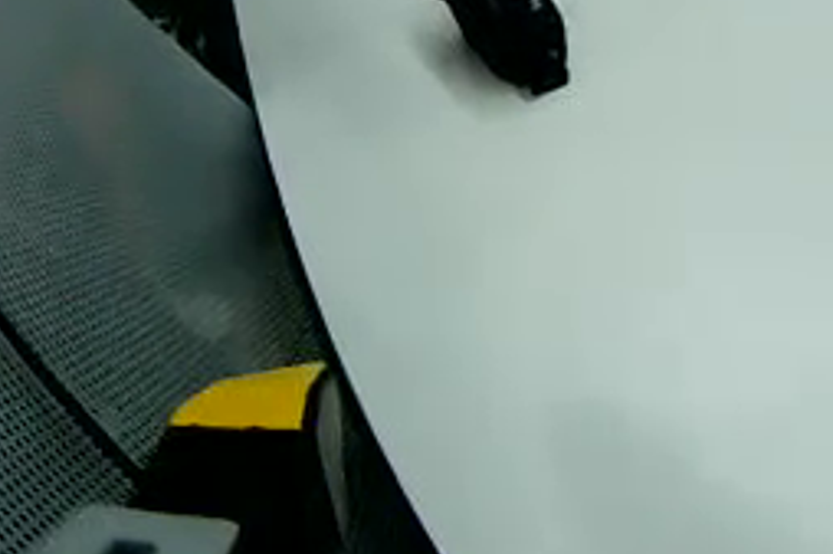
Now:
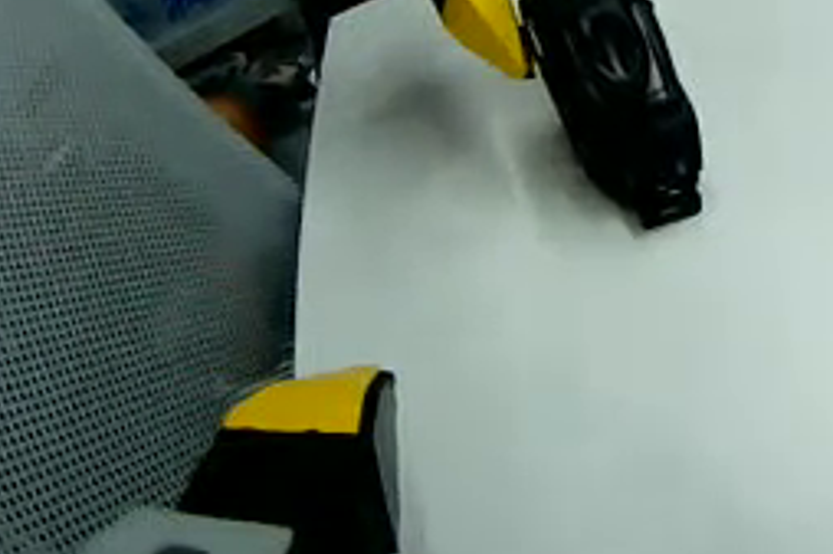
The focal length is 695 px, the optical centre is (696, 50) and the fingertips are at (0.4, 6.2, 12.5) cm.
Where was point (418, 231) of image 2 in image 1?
[355, 140]
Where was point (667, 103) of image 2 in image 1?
[543, 11]
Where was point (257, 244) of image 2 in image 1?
[229, 163]
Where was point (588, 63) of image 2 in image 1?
out of view
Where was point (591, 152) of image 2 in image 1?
[493, 50]
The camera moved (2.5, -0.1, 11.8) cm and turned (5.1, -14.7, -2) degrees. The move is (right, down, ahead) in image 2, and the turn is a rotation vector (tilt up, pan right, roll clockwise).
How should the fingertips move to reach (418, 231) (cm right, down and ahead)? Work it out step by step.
Same point in image 1: (355, 140)
Lens distortion: too large to triangulate
Estimated depth: about 27.4 cm
Right of the camera: about -11.9 cm
Down from the camera: about 7.8 cm
Offset = (right, down, depth) - fingertips = (-11.9, 7.8, 27.4) - (0.4, 6.2, 12.5) = (-12.3, 1.6, 14.9) cm
Would closing now pinch that exact spot? no
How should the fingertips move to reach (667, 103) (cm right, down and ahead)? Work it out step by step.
Same point in image 1: (543, 11)
Lens distortion: small
With the camera's turn undone = (543, 11) rotated by (-5.1, 14.7, 2) degrees = (724, 71)
Shift in x = 724 - 667 = 57 px
Pixels from centre = 724 - 696 = 28 px
Depth = (focal length * move right - pixels from centre * move ahead) / shift = (695 * 2.5 - 28 * 11.8) / 57 = (1737.5 - 330.4) / 57 = 1407.1 / 57 = 24.7 cm
Right of the camera = (x - centre x) * depth / focal length = (667 - 696) * 24.7 / 695 = -1.0 cm
Down from the camera = (y - centre y) * depth / focal length = (103 - 50) * 24.7 / 695 = 1.9 cm
Offset = (right, down, depth) - fingertips = (-1.0, 1.9, 24.7) - (0.4, 6.2, 12.5) = (-1.4, -4.3, 12.2) cm
Would closing now pinch that exact spot? no
